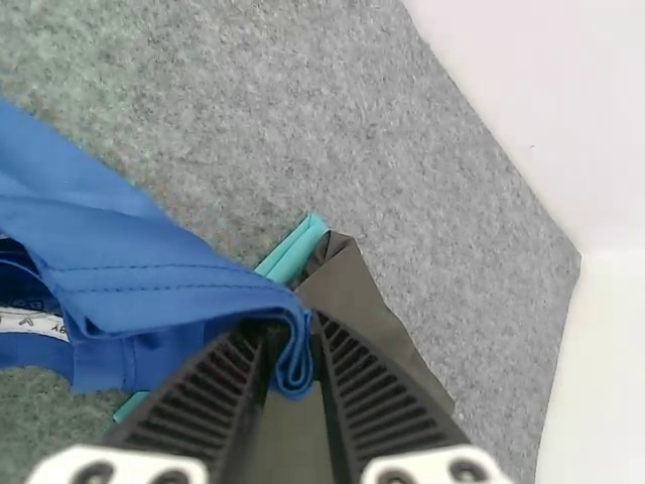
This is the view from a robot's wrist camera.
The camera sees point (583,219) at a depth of 548 mm.
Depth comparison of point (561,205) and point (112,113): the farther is point (561,205).
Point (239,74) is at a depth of 300 mm.
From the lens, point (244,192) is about 294 mm away.
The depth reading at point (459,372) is 415 mm.
